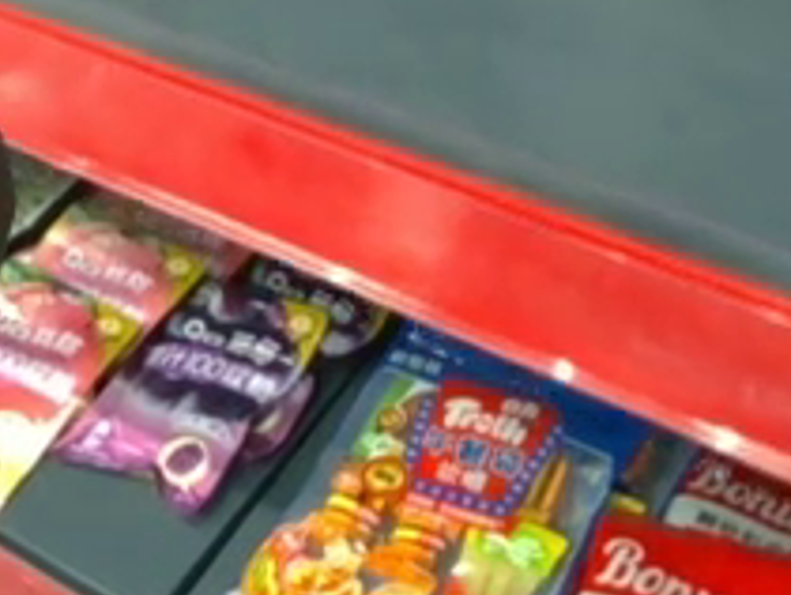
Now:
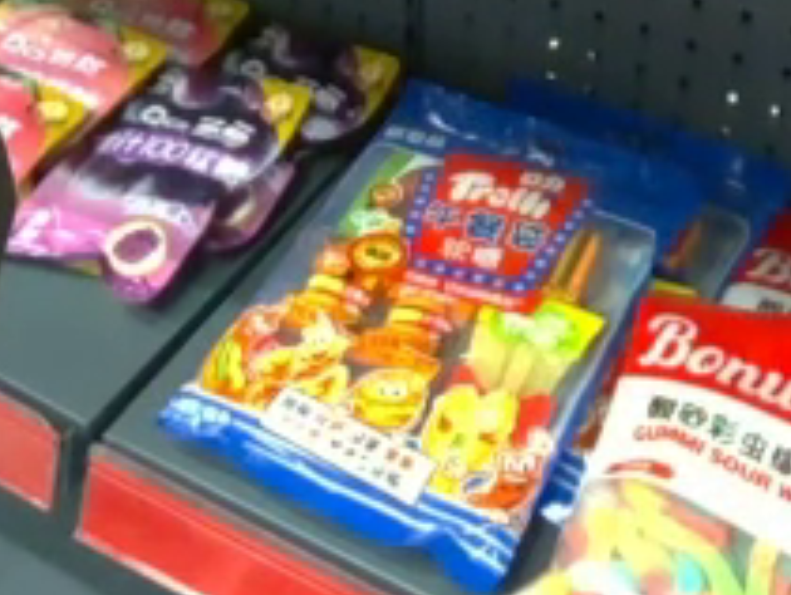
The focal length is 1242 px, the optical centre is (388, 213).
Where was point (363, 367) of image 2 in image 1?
[374, 580]
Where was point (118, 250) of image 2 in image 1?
[170, 462]
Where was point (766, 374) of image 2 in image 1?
[697, 593]
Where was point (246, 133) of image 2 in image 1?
[273, 350]
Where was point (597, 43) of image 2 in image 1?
hidden
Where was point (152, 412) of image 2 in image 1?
out of view
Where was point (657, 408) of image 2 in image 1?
out of view
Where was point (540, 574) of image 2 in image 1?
out of view
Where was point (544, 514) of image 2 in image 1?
out of view
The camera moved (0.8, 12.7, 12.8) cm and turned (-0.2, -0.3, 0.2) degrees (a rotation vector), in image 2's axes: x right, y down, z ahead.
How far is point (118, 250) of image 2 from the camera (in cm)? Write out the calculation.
Same point in image 1: (170, 462)
Lens distortion: small
With the camera's turn undone = (170, 462) rotated by (0.2, 0.3, -0.2) degrees = (178, 458)
Disparity in y = 458 - 250 = 208 px
Pixels from centre = 458 - 213 = 245 px
Depth = (focal length * move down - pixels from centre * move ahead) / disparity = (1242 * 12.7 - 245 * 12.8) / 208 = (15773.4 - 3136) / 208 = 12637.4 / 208 = 60.8 cm
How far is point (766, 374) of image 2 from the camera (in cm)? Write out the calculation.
Same point in image 1: (697, 593)
Lens distortion: small
With the camera's turn undone = (697, 593) rotated by (0.2, 0.3, -0.2) degrees = (705, 588)
Disparity in y = 588 - 374 = 214 px
Pixels from centre = 588 - 213 = 375 px
Depth = (focal length * move down - pixels from centre * move ahead) / disparity = (1242 * 12.7 - 375 * 12.8) / 214 = (15773.4 - 4800) / 214 = 10973.4 / 214 = 51.3 cm
